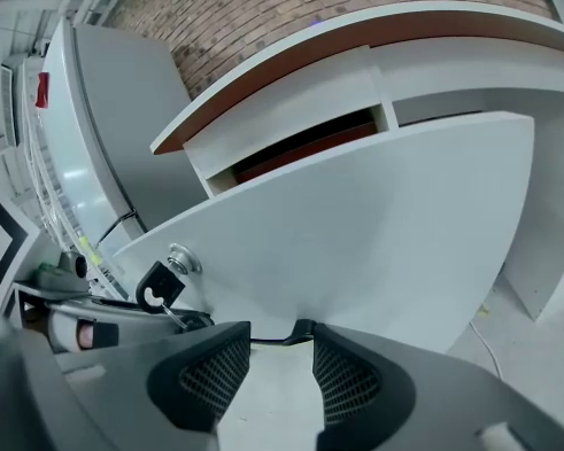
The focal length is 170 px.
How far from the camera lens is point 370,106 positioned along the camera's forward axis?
18.4 centimetres

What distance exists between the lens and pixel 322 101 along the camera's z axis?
19.8cm

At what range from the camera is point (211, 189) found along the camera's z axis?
1.005ft

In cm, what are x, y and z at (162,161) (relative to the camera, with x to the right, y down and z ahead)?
(-40.1, -22.5, 51.1)

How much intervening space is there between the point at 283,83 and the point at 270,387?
785 mm

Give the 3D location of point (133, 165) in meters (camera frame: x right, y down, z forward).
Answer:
(-0.434, -0.185, 0.414)

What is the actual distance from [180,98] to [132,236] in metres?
0.647

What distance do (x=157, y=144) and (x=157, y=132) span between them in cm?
42.9

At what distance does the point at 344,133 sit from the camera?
0.237m

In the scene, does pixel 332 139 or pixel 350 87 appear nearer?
pixel 350 87

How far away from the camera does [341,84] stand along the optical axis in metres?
0.181

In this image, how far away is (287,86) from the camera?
0.199 m

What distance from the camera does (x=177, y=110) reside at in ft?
1.972

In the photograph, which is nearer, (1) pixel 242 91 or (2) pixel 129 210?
(1) pixel 242 91

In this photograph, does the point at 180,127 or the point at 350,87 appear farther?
the point at 180,127

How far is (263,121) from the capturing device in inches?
9.02

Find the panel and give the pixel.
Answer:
(373, 218)

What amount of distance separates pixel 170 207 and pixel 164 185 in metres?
0.076
